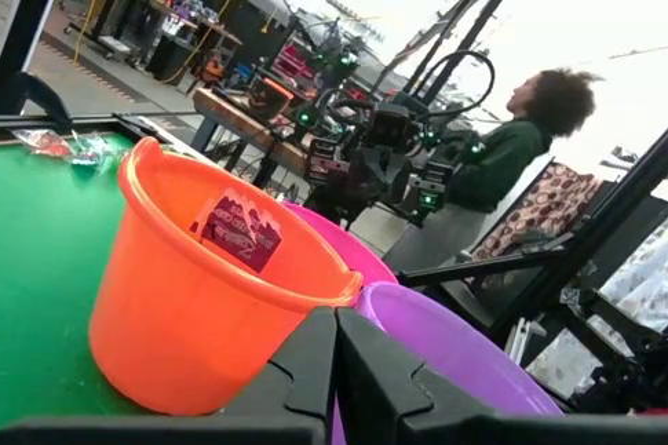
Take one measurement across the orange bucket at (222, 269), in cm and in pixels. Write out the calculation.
Actual size: about 18.2 cm
Edge pixels: (133, 398), (262, 191)
Size in pixels = sqrt((262 - 133)^2 + (398 - 191)^2) = 244 px
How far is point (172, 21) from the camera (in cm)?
488.5
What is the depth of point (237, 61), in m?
4.805
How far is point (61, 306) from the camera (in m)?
0.329
